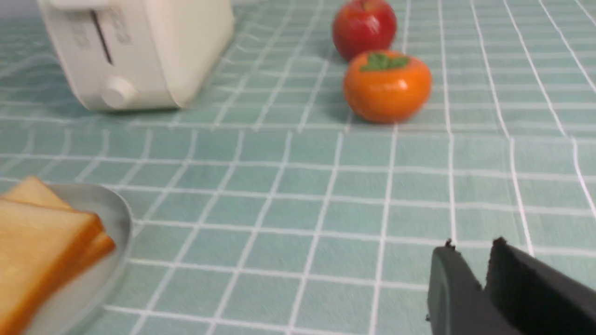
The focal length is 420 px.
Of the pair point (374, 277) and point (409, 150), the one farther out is point (409, 150).
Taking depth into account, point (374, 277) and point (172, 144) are 26.1 cm apart.
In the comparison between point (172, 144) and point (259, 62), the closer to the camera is point (172, 144).
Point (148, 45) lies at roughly 41.3 cm from the camera.
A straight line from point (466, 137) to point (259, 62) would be 30.9 cm long.
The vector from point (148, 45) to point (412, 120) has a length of 27.0 cm.
